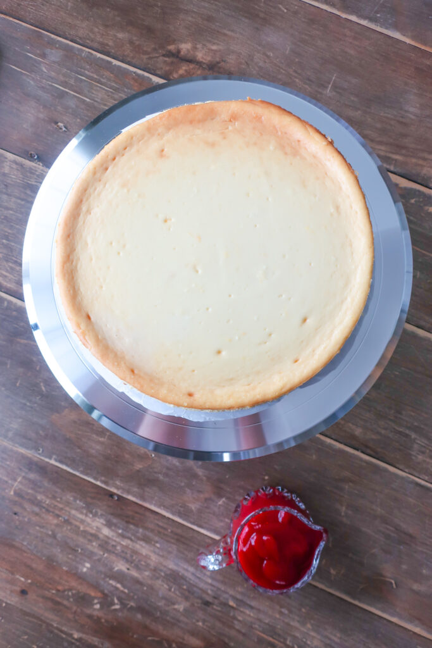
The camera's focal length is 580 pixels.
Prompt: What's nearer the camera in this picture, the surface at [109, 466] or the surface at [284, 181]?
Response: surface at [284, 181]

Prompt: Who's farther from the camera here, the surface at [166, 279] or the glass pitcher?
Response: glass pitcher

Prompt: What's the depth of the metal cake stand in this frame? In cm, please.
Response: 45.2

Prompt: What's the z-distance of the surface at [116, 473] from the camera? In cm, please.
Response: 52.5

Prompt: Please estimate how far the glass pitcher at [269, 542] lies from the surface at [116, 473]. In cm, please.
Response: 14.9

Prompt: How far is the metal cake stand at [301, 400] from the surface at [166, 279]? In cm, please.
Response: 14.7

